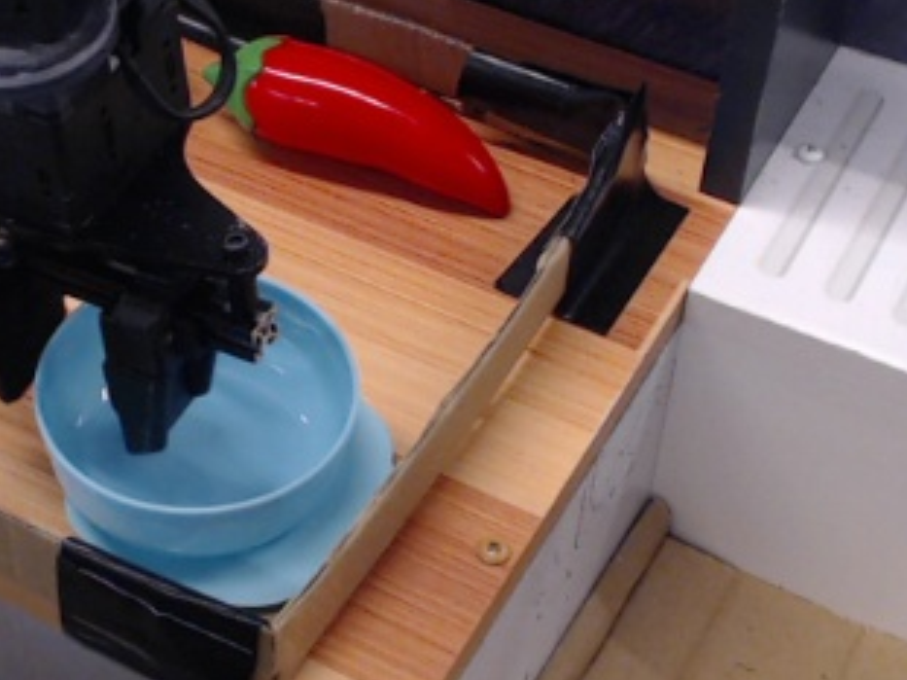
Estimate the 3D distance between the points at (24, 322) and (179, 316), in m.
0.058
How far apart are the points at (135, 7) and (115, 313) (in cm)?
6.5
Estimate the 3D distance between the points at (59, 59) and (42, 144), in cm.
2.1
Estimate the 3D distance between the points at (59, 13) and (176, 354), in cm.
8.6
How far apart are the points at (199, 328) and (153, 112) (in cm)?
4.7
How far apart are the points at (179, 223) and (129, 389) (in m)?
0.045
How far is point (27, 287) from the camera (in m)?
0.417
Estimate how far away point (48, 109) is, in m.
0.343
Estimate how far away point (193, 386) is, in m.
0.419
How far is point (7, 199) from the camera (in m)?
0.370
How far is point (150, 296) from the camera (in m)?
0.375
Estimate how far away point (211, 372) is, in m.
0.415
